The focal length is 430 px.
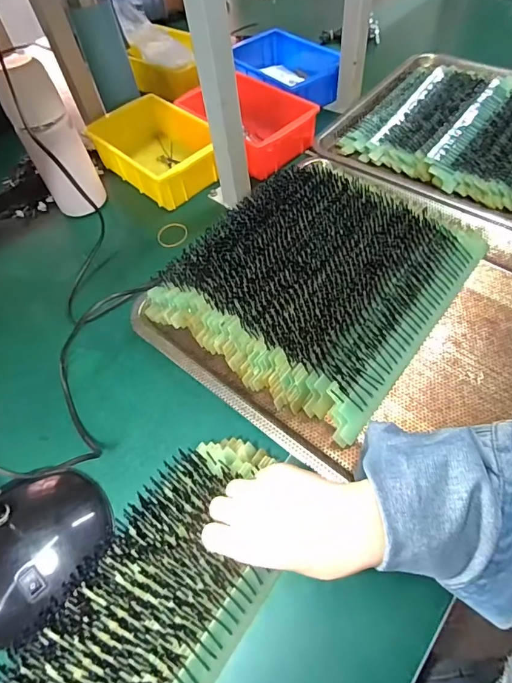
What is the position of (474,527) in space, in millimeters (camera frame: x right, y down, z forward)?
(139, 117, 276)

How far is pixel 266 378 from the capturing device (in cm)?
43.9

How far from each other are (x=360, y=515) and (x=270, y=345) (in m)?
0.201

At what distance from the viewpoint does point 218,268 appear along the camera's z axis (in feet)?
1.621

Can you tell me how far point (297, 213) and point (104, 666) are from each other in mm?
474

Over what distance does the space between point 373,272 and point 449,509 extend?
277mm

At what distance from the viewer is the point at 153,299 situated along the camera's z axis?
0.507m

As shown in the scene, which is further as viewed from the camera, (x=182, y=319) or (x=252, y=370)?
(x=182, y=319)

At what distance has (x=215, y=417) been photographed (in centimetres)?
44.1

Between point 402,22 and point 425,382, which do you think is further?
point 402,22

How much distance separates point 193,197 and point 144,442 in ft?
1.205

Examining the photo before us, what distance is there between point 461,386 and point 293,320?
0.181 m

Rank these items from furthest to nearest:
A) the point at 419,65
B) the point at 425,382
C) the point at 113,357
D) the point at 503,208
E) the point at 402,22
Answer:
the point at 402,22 > the point at 419,65 > the point at 503,208 > the point at 113,357 > the point at 425,382

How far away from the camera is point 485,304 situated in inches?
18.85

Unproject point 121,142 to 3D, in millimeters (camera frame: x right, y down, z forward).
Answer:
(-224, -332, 703)

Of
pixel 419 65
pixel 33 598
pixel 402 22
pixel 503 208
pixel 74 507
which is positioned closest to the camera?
pixel 33 598

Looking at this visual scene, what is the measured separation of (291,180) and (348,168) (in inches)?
3.75

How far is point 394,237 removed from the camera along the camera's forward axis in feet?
1.639

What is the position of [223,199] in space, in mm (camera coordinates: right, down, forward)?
(-47, -207, 613)

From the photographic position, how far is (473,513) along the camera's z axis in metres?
0.276

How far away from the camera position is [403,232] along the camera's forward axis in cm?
50.2

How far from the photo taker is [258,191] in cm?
57.8

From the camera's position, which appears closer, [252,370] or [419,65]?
[252,370]
